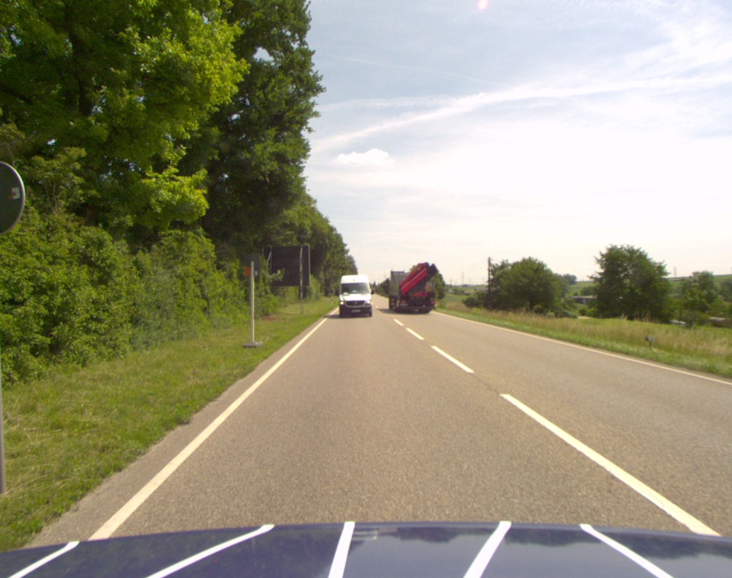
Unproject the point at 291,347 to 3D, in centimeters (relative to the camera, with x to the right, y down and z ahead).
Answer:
(-232, 179, 1406)

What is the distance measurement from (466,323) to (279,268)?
15.8 metres

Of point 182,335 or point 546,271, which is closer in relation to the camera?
point 182,335

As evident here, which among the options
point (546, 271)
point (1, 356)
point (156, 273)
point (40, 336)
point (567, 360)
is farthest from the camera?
point (546, 271)

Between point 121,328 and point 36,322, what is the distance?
294 centimetres

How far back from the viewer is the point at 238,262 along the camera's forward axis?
71.0 ft

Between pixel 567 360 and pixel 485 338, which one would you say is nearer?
pixel 567 360

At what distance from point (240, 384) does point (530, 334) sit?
12623 mm

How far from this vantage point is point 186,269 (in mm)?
16627

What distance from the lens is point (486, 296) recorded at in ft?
258

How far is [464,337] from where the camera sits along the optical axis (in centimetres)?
1647

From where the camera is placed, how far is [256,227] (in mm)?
29589

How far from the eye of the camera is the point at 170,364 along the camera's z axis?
9.76 metres

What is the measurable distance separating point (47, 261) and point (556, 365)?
1052 centimetres

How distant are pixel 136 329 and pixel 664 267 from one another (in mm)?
85402

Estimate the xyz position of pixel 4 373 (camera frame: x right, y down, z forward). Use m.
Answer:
(-5.25, 1.22, 6.48)

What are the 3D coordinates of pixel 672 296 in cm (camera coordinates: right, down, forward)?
(5142, 130, 7926)

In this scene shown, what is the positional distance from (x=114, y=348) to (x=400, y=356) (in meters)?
6.53

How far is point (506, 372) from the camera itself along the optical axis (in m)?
9.33

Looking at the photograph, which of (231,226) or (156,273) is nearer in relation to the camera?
(156,273)

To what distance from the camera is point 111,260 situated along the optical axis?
9740 mm

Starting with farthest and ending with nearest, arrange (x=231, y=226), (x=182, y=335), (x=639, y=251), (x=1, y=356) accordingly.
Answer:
1. (x=639, y=251)
2. (x=231, y=226)
3. (x=182, y=335)
4. (x=1, y=356)

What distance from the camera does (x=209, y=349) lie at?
12412 millimetres
